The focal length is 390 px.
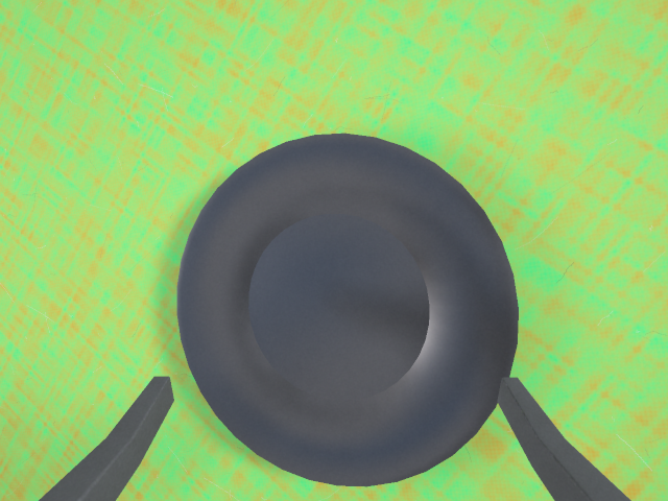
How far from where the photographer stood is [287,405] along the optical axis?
200 mm

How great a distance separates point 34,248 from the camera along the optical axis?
255mm

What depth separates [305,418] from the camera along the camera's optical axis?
0.197 m

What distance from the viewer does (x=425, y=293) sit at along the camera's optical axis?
0.600 ft

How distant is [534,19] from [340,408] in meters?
0.199

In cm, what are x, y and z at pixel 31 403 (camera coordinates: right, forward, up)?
(-20.2, 26.1, -10.2)

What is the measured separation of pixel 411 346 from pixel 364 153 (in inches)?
3.63

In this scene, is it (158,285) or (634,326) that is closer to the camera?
(634,326)

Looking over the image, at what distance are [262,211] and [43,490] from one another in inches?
9.74

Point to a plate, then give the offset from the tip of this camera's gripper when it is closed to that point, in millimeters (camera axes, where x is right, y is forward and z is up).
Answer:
(347, 309), offset (6, 78, 12)

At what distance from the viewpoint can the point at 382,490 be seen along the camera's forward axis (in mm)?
196

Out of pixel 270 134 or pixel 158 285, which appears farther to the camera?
pixel 158 285

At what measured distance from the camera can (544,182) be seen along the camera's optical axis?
0.171 meters

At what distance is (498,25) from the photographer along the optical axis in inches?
6.83

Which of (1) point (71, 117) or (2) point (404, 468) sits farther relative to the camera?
(1) point (71, 117)

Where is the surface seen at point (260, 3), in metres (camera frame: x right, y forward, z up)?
(-0.038, 0.205, 0.129)

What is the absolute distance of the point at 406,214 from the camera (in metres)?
0.178

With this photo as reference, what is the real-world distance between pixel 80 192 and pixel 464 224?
227 mm
